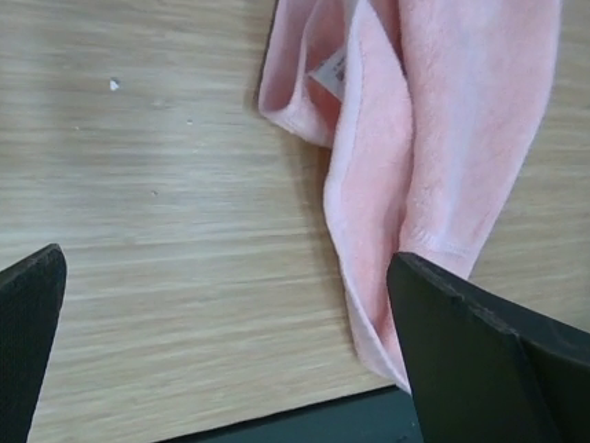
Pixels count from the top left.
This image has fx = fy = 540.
In the actual world, point <172, 234> is how far from the small white tag at <328, 72>?
Answer:
12.3 cm.
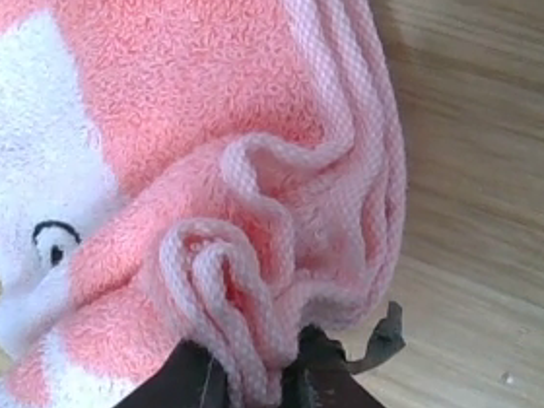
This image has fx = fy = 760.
In the actual world, point <306, 65> is how far from the salmon-pink towel at <158, 4>?
Answer:
3.2 cm.
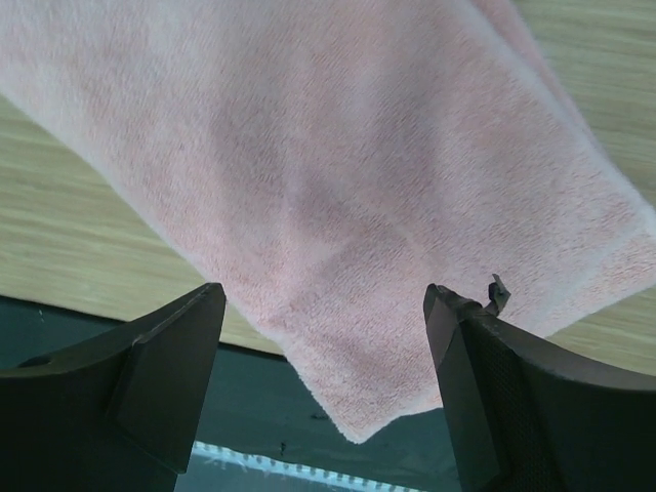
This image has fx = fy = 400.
In the actual world, the cloth at <359, 175> is how far from point <582, 65>?
Answer:
10.1 cm.
